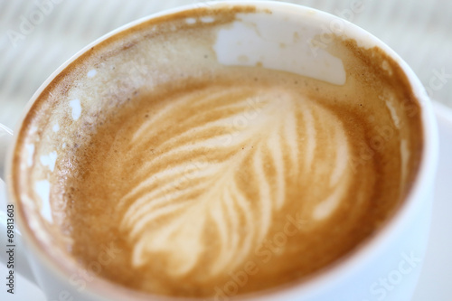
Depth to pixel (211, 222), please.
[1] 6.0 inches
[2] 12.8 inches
1

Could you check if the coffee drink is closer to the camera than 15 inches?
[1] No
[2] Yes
2

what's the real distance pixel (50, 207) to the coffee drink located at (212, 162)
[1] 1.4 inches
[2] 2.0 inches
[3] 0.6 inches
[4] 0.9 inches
1

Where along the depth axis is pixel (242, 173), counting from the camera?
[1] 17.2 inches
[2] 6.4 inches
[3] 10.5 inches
2

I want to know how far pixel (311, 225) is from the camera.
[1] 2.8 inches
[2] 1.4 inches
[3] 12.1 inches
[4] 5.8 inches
4

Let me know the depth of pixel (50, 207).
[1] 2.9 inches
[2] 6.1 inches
2

